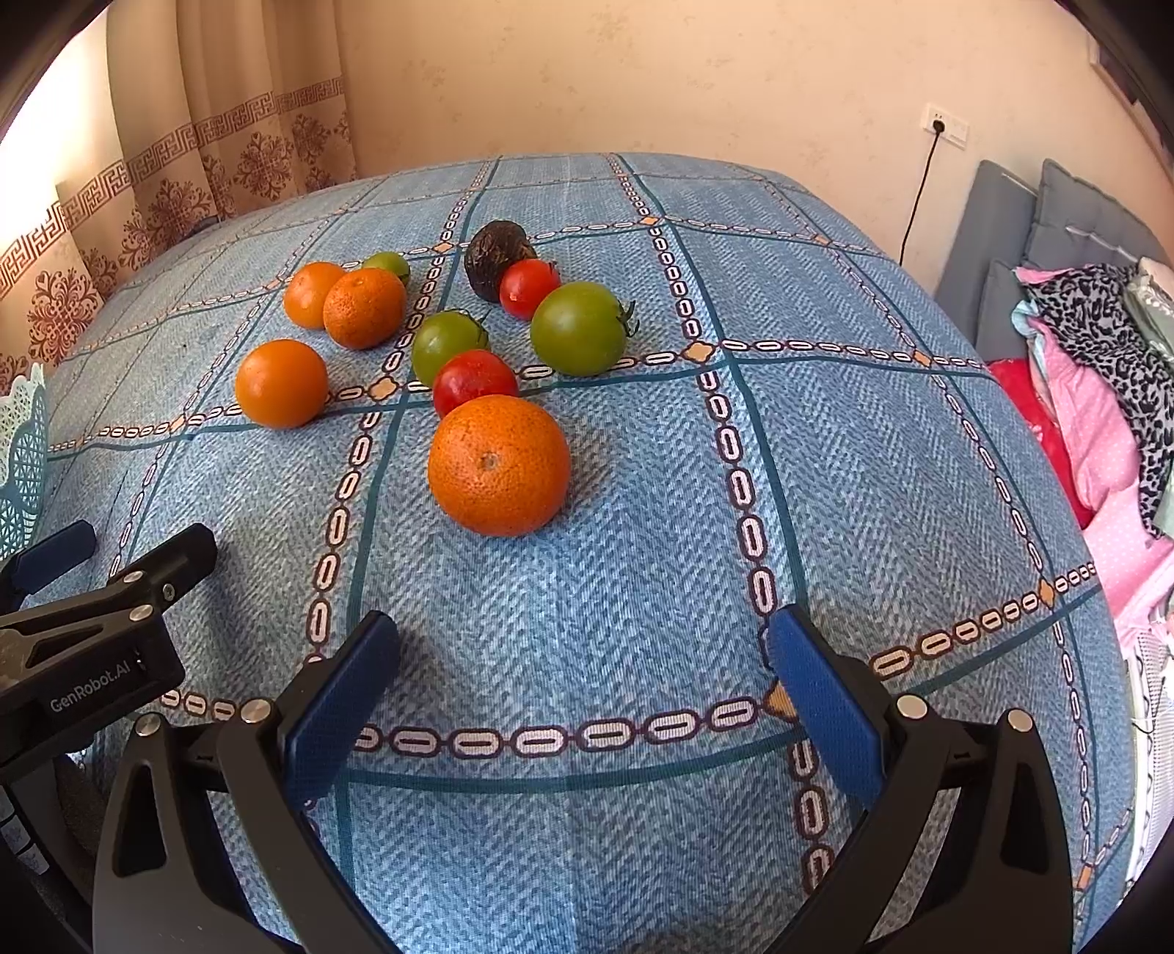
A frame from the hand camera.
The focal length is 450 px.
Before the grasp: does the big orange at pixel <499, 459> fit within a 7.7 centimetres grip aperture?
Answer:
Yes
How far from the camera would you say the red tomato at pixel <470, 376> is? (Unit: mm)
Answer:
136 millimetres
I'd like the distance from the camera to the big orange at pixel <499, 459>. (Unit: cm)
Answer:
10.9 centimetres
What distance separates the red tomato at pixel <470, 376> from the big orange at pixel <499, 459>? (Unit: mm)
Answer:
42 millimetres
